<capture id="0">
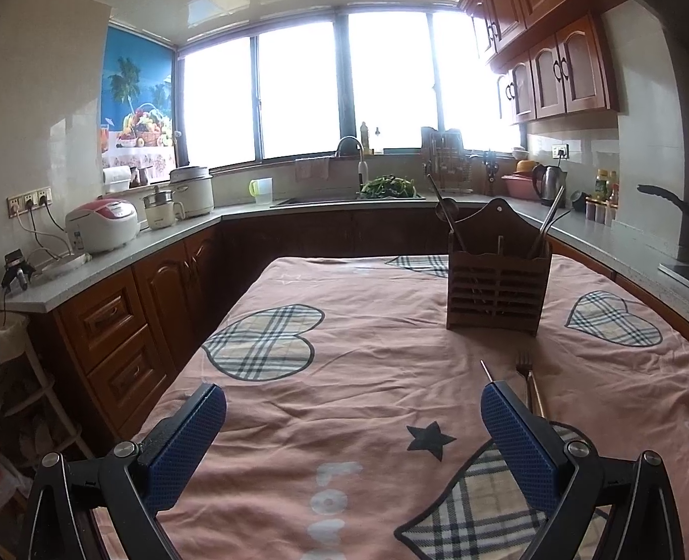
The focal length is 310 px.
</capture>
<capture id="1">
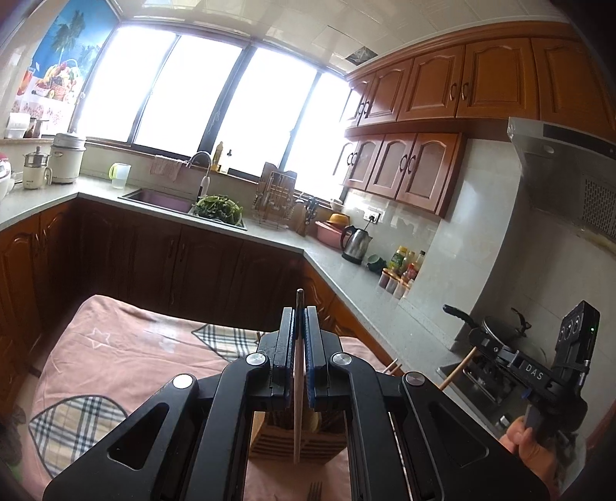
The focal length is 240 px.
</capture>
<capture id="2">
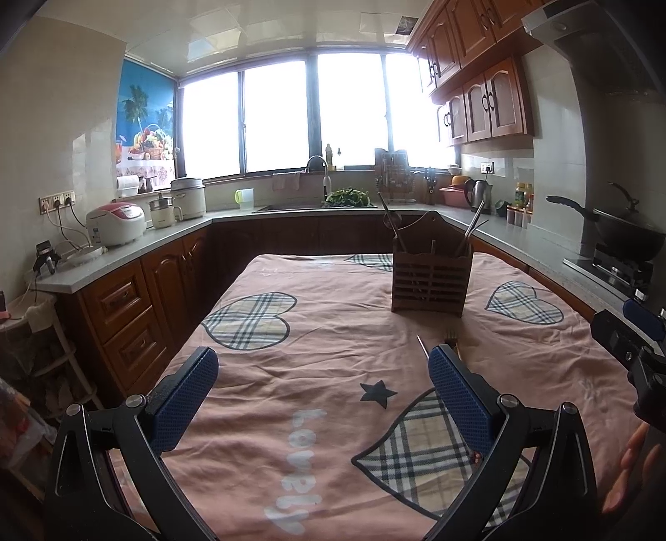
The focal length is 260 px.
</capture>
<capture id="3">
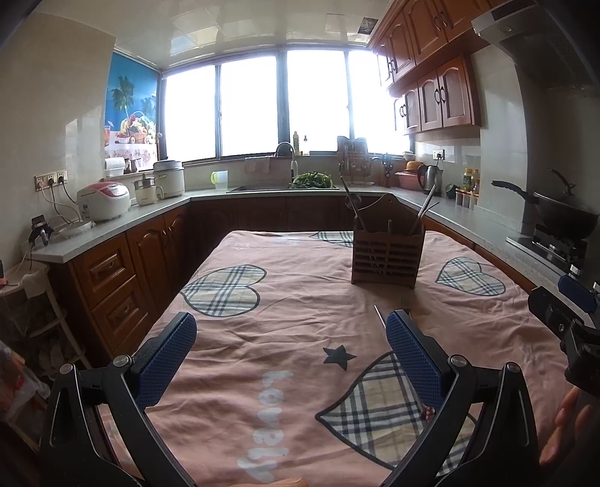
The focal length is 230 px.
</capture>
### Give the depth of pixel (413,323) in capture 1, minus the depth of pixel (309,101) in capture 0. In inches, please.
-44 inches

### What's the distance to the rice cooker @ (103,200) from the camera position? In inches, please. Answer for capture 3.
36 inches

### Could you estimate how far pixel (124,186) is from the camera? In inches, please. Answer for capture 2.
51 inches

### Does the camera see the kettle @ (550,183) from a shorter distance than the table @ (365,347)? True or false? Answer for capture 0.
false

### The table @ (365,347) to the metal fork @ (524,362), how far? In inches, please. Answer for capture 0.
8 inches

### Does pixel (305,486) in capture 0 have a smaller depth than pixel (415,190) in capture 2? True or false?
true

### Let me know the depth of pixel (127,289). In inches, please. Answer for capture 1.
46 inches

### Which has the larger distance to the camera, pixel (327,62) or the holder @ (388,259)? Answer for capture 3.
pixel (327,62)

